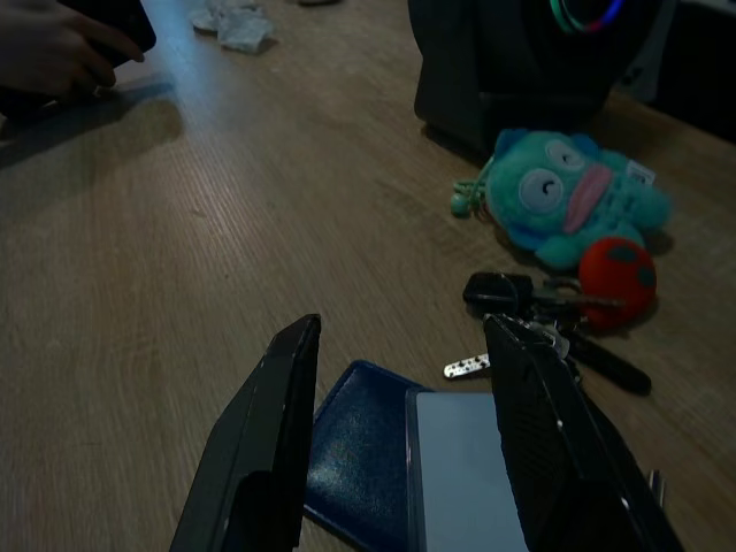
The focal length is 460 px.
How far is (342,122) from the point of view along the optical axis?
1.305 feet

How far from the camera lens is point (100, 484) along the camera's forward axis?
0.643 ft

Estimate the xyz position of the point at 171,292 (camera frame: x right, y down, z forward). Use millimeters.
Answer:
(-113, 8, 271)

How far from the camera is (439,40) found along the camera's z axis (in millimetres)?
302

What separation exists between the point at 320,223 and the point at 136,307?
0.12 metres

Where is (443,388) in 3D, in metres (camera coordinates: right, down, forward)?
(0.035, 0.051, 0.216)

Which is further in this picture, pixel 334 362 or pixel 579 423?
pixel 334 362

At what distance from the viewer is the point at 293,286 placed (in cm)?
26.7

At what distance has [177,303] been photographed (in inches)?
10.41

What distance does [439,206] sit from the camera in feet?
1.01

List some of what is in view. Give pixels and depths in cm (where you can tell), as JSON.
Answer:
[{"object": "keys", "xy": [541, 312], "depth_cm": 22.9}, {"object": "blue-and-white card holder", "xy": [460, 461]}]

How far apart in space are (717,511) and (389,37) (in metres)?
0.52

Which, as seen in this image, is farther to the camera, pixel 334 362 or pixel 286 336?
pixel 334 362

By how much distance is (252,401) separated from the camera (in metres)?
0.08

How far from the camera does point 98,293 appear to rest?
0.27 metres

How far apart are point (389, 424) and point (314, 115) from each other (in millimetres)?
300

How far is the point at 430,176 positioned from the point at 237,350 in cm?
18.3

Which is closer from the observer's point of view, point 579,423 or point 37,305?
point 579,423
